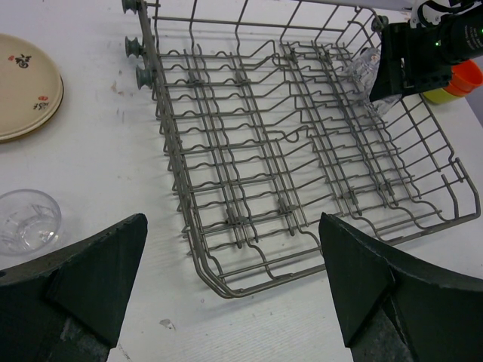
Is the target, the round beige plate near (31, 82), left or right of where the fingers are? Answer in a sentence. Relative to the end effector, the round beige plate near (31, 82) falls on the left.
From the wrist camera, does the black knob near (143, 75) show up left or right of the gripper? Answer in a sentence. To center on the black knob near (143, 75), the arm must translate left.
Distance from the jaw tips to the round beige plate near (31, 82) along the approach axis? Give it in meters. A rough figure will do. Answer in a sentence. The axial distance from the jaws to the round beige plate near (31, 82) is 0.27 meters.
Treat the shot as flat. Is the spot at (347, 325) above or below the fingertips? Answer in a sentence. The spot at (347, 325) appears below the fingertips in the shot.
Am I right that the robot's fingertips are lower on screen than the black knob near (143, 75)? Yes.
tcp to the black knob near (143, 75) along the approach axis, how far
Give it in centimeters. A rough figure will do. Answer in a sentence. The forward distance from the fingertips along the approach axis to the black knob near (143, 75) is 25 centimeters.
